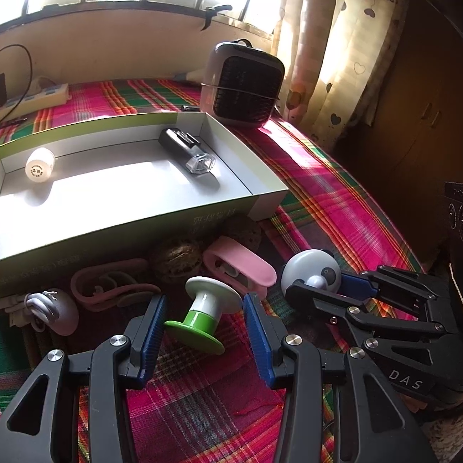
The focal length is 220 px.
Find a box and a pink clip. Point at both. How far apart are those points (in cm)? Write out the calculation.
Box: pixel (115, 195), depth ≈ 16.7 cm
Pink clip: pixel (227, 259), depth ≈ 13.1 cm
Difference in the image plane ≈ 10.0 cm
Depth difference = 16.7 − 13.1 = 3.6 cm
Straight-line distance = √(difference in the image plane² + depth difference²) = √(10.0² + 3.6²) = 10.6 cm
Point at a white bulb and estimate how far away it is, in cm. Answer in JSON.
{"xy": [40, 164], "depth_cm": 14.2}
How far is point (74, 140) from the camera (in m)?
0.177
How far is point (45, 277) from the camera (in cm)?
10.2
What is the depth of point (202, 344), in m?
0.098
